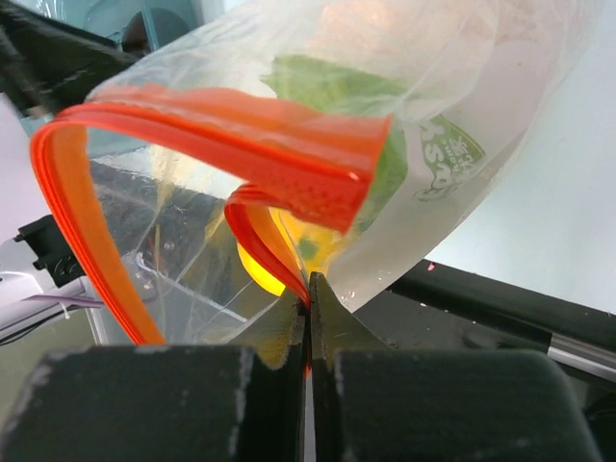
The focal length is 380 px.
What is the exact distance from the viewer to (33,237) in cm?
47.8

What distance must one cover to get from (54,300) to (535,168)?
95.1 centimetres

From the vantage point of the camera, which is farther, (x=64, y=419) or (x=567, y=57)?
(x=567, y=57)

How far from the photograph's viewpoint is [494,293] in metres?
0.305

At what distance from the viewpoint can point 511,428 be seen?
28mm

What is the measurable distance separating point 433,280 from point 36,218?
2.528 feet

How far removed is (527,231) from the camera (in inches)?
10.50

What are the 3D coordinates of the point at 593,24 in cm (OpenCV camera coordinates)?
(16.3, -11.7, 20.8)

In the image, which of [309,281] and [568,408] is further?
[309,281]

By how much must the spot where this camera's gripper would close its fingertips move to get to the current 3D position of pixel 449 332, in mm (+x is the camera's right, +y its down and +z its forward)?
(129, 74, 181)

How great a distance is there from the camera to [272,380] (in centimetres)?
4.3

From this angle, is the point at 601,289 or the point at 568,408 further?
the point at 601,289

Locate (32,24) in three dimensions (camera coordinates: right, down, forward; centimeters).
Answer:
(-18.6, -14.1, 25.4)

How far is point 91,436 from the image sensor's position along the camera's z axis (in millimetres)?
29

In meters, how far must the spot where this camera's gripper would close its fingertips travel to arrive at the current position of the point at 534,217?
0.199

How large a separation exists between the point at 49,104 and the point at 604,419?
1.491 ft

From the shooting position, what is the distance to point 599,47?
0.688 ft

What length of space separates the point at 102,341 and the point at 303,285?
0.994 metres

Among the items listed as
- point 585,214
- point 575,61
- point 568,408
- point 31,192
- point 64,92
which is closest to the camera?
point 568,408

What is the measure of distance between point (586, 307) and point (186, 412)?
1.053 ft

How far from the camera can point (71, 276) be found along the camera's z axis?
19.59 inches

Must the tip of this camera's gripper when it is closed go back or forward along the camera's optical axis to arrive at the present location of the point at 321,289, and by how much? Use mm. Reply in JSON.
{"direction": "back", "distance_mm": 33}

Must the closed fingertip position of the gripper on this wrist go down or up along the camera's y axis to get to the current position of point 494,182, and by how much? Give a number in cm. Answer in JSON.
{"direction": "up", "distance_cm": 5.2}

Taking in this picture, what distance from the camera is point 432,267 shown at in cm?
33.1

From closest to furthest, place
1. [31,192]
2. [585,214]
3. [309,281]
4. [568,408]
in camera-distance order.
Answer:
1. [568,408]
2. [309,281]
3. [585,214]
4. [31,192]

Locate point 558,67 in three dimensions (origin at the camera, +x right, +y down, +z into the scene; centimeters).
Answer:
(15.5, -10.0, 22.3)

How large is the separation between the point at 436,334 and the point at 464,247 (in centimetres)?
9.2
